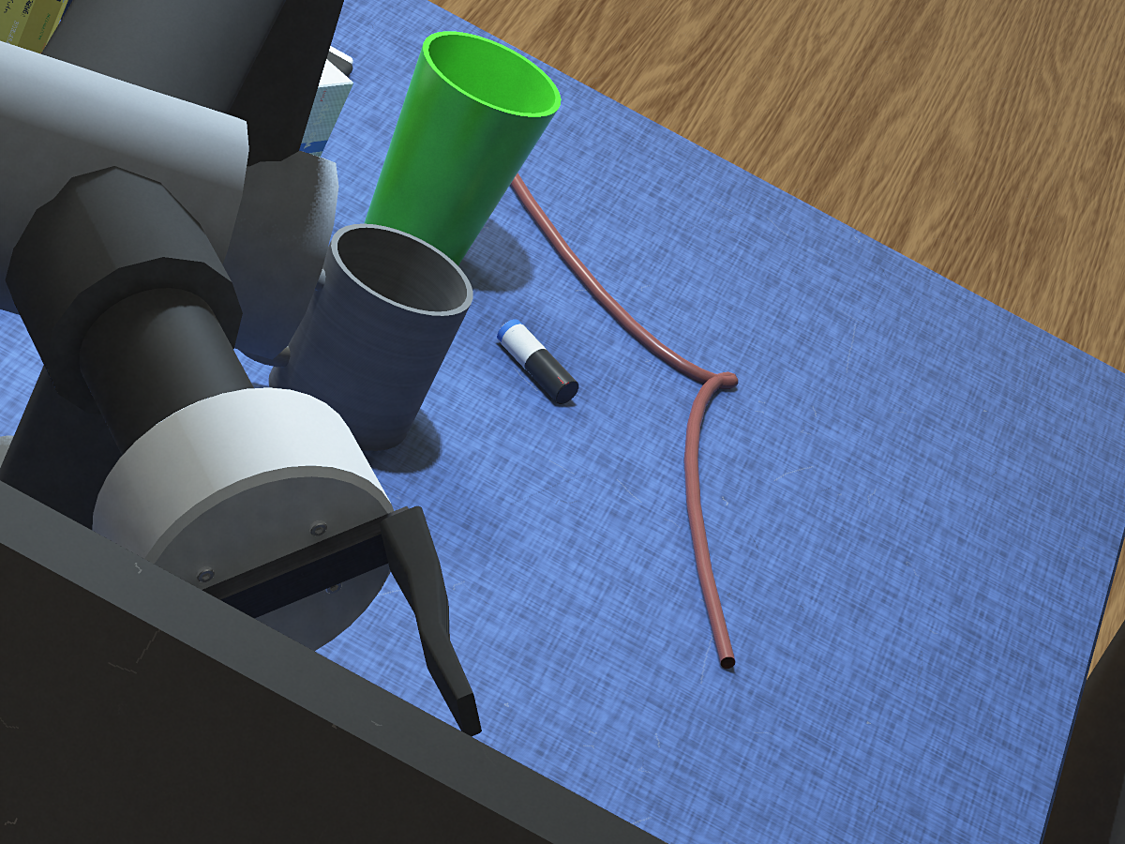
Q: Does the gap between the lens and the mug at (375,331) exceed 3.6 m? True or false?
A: false
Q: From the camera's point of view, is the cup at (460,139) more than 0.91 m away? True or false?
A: true
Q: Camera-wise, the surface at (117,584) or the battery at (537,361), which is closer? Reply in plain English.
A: Between the battery at (537,361) and the surface at (117,584), the nearer to the camera turns out to be the surface at (117,584).
